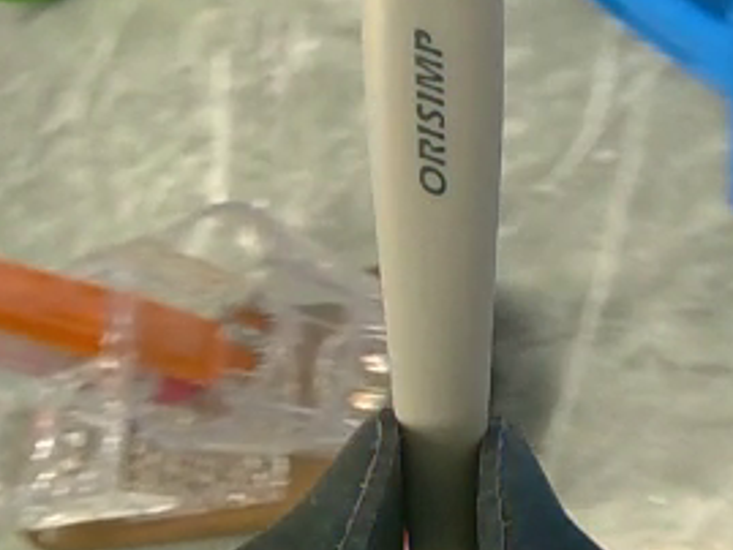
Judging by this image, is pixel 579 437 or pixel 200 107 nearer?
pixel 579 437

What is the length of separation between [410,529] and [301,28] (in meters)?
0.46

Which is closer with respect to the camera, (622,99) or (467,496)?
(467,496)

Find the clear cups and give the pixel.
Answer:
(205, 379)

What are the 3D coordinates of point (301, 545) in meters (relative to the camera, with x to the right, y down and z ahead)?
(-0.006, 0.024, 0.096)

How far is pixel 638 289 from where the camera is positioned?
38.1cm

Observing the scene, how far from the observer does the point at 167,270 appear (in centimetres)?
40.4

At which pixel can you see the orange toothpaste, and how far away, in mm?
(42, 311), 400 mm

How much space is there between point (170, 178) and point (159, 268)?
214 mm

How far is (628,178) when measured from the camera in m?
0.40

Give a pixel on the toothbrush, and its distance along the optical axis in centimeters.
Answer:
(429,123), 11.5 centimeters

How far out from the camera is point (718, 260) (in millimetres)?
362

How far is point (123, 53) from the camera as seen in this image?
69.2 centimetres

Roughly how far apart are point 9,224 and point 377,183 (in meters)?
0.65

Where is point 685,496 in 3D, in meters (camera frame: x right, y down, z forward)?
(0.106, 0.074, 0.345)

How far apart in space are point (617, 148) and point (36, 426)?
0.819 feet

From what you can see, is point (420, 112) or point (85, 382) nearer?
point (420, 112)

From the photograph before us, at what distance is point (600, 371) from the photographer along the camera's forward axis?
38.2 centimetres

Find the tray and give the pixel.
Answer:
(178, 526)

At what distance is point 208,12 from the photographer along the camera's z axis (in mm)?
637

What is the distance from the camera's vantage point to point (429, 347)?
0.13 m
